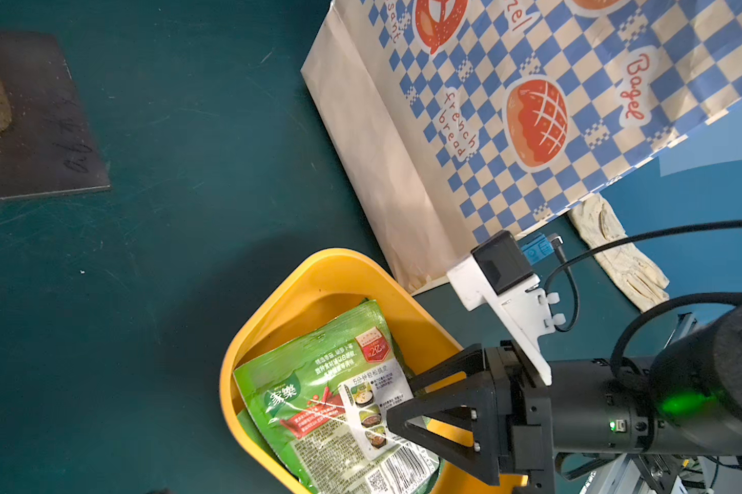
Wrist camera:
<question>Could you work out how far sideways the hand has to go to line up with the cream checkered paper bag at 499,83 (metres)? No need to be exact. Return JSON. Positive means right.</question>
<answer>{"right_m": 0.11}</answer>
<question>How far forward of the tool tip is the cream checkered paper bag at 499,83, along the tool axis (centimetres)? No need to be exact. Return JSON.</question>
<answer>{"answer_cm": 22}</answer>
